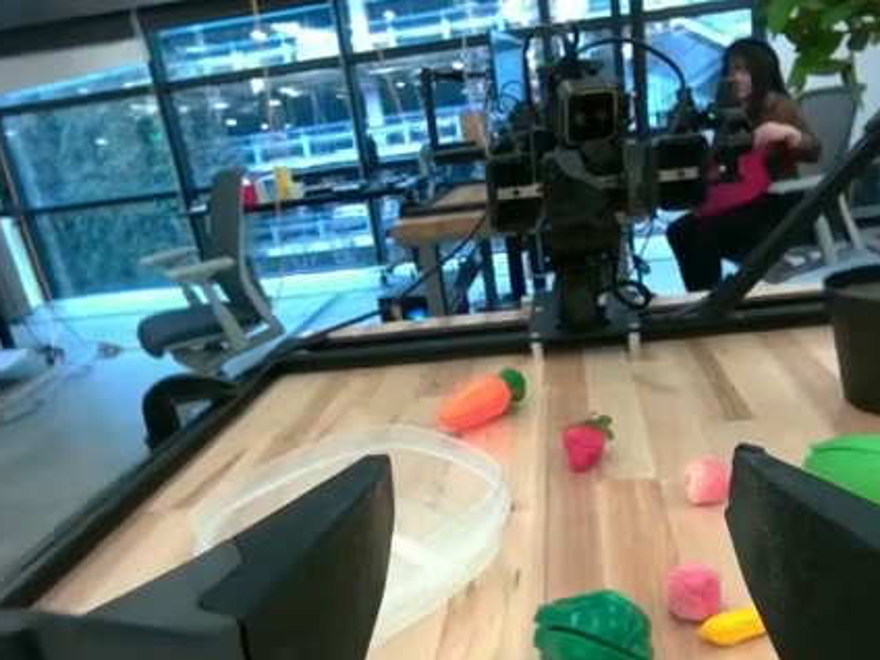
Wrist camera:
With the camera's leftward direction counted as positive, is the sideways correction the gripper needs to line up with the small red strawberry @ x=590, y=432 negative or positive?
negative
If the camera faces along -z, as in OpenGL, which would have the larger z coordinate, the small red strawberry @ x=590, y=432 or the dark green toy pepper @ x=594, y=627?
the dark green toy pepper
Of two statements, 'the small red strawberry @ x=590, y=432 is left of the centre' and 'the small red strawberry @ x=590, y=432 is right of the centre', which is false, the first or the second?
the first
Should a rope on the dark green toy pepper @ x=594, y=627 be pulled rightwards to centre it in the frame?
no
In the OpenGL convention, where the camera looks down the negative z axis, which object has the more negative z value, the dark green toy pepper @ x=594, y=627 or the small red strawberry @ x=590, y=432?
the small red strawberry
